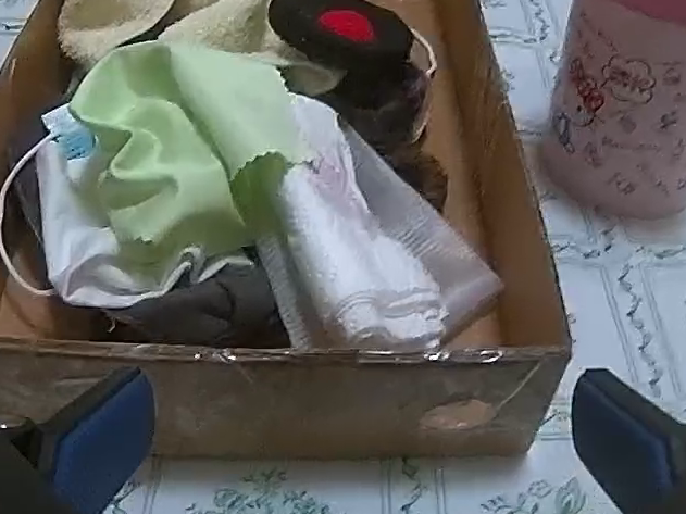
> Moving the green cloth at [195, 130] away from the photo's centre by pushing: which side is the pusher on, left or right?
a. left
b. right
b
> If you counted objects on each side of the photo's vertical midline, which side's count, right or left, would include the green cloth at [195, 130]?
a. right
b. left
b
